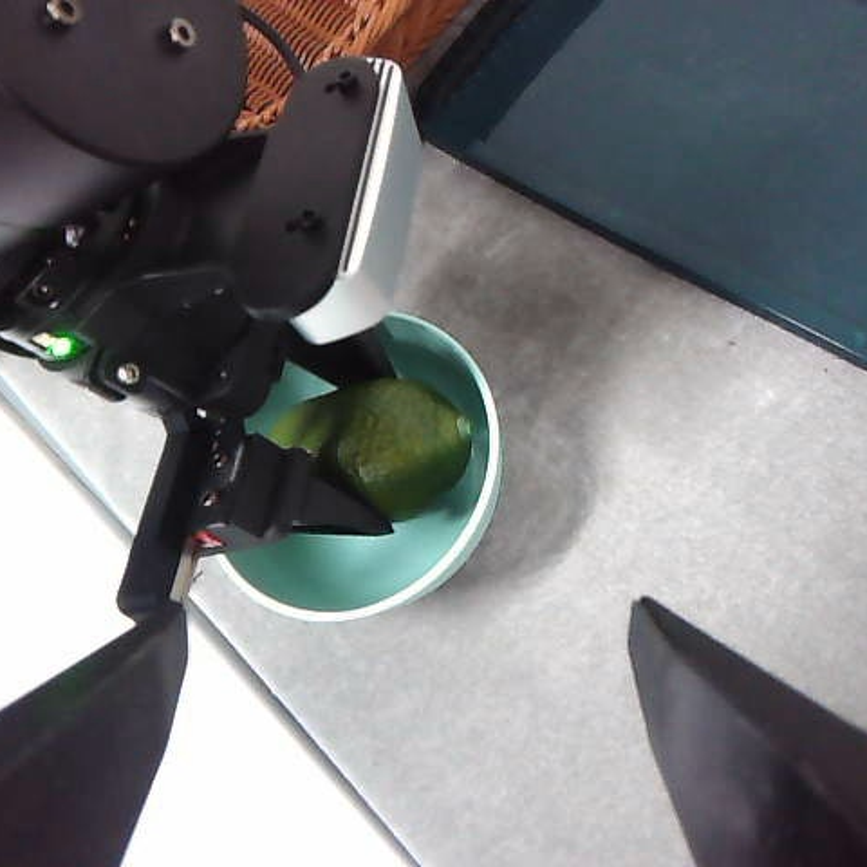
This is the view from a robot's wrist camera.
Operator: From fingertips to the avocado, what's the distance? Answer in centimetres. Round it. Don't use digits.
Robot: sixteen centimetres
